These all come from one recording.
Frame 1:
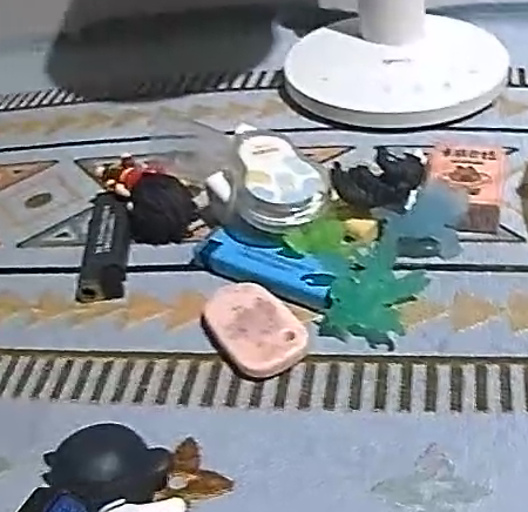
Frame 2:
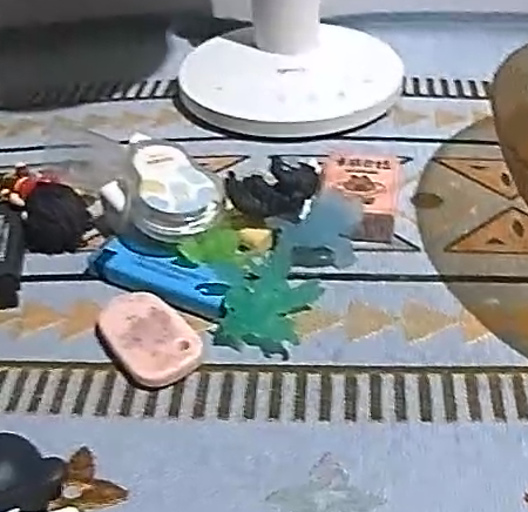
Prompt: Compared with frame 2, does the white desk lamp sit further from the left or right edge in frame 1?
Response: Left

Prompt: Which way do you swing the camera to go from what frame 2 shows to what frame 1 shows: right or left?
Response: Left

